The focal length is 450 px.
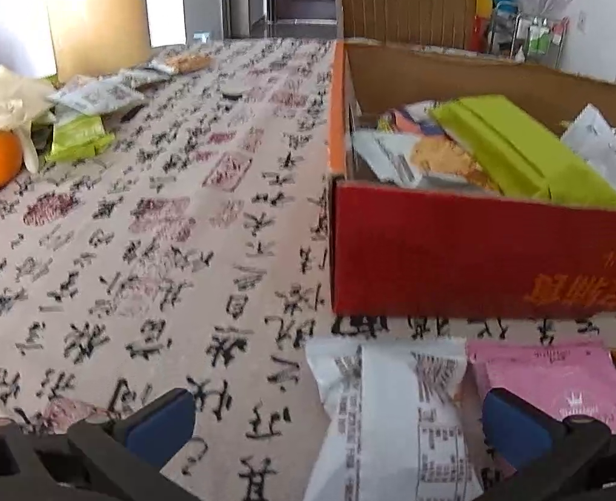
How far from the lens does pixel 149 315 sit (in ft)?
0.664

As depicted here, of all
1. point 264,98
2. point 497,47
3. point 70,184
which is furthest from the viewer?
point 497,47

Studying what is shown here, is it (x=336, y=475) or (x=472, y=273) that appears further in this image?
(x=472, y=273)

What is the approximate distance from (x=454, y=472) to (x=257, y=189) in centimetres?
21.1

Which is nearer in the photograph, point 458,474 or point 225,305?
point 458,474

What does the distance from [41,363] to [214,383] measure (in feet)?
0.282

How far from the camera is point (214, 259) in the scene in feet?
0.762

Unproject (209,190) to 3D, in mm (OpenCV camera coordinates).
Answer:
(-63, -38, 284)

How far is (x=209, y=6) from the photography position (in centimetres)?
278.6

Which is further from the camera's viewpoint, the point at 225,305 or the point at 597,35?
the point at 597,35

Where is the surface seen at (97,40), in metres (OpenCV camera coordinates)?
(-0.268, -0.265, 0.483)

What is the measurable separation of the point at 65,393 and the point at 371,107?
0.999ft

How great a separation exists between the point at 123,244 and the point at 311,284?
0.369 ft

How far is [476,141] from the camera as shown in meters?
0.234

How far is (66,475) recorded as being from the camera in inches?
3.10

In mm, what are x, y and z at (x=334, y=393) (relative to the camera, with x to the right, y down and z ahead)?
(10, 53, 163)

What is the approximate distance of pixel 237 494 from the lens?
137 millimetres

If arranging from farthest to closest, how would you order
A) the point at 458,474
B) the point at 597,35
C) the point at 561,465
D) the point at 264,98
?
the point at 597,35
the point at 264,98
the point at 458,474
the point at 561,465

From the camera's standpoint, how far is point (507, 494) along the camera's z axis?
6.1 cm

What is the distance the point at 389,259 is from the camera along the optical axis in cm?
17.4

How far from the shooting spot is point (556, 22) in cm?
164.0

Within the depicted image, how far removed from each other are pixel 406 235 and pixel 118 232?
0.173 metres

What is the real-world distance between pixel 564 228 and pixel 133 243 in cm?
21.7
